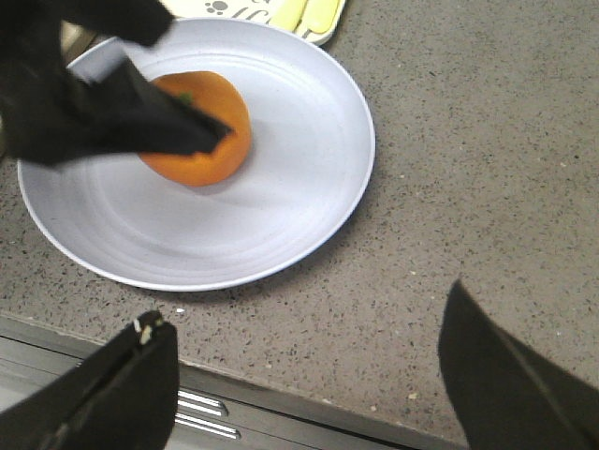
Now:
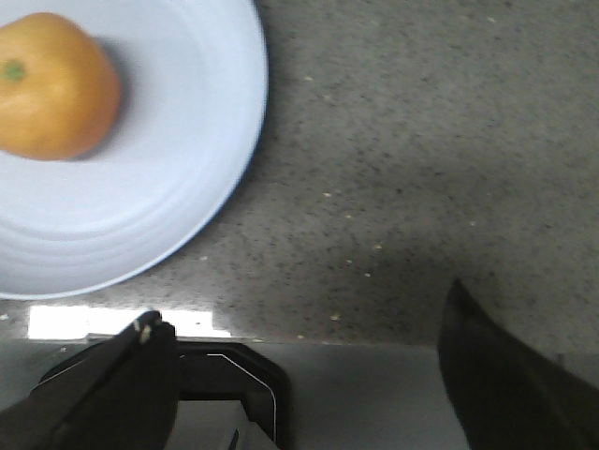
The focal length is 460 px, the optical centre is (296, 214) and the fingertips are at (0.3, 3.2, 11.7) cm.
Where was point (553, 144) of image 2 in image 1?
out of view
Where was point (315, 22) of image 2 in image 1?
[412, 139]
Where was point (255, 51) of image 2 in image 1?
[366, 139]
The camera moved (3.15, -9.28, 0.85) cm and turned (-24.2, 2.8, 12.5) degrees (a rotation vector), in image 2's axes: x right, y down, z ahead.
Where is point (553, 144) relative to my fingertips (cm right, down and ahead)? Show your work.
Same point in image 1: out of view, so can't triangulate
Depth by eye: about 28.6 cm
Right of the camera: about 15.8 cm
Down from the camera: about -4.3 cm
Offset = (right, down, depth) - fingertips = (15.8, -4.3, 28.6) - (0.3, 3.2, 11.7) = (15.5, -7.5, 16.9) cm
Between the fingers? no
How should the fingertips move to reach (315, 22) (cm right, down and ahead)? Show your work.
Same point in image 1: (412, 139)
Lens distortion: small
With the camera's turn undone = (412, 139) rotated by (24.2, -2.8, -12.5) degrees = (362, -114)
Parallax in y = -114 - 22 = -136 px
Pixels from centre = -114 - 214 = -328 px
Depth = (focal length * move down - pixels from centre * move ahead) / parallax = (460 * (-9.28) - (-328) * 0.85) / (-136) = (-4268.8 - (-278.8)) / (-136) = -3990 / (-136) = 29.3 cm
Right of the camera = (x - centre x) * depth / focal length = (315 - 296) * 29.3 / 460 = 1.2 cm
Down from the camera = (y - centre y) * depth / focal length = (22 - 214) * 29.3 / 460 = -12.2 cm
Offset = (right, down, depth) - fingertips = (1.2, -12.2, 29.3) - (0.3, 3.2, 11.7) = (0.9, -15.4, 17.6) cm
Between the fingers? no
